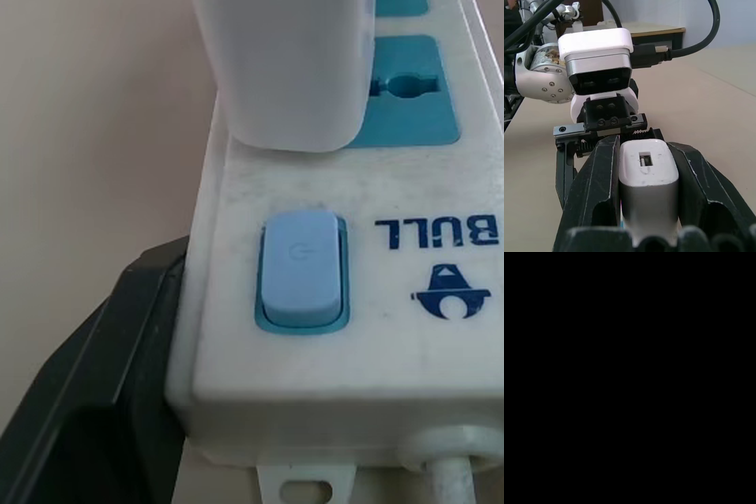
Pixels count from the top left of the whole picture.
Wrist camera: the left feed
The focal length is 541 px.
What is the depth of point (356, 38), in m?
0.076
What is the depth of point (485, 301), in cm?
7.3
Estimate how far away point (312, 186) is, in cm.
8.8
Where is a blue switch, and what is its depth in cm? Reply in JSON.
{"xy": [302, 270], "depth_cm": 7.4}
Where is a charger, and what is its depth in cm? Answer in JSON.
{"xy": [284, 7], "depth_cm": 6.7}
